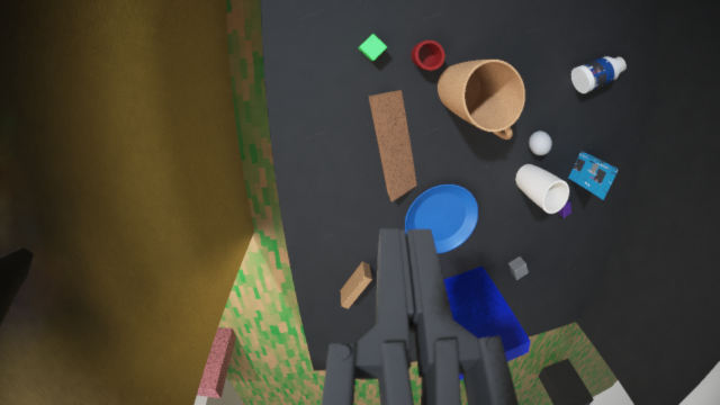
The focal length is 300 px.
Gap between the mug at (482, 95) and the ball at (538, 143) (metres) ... 0.090
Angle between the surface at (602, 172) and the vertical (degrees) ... 0
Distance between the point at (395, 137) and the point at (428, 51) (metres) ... 0.141
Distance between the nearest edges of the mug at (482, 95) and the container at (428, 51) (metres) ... 0.014
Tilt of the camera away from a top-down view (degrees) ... 26
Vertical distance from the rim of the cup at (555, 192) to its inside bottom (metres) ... 0.090
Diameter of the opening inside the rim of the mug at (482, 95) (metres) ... 0.086
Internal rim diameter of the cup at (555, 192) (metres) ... 0.053
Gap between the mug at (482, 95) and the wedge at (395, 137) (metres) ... 0.057
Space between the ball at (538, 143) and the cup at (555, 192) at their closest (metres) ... 0.023
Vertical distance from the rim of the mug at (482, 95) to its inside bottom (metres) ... 0.111
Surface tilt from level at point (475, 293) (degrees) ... 90
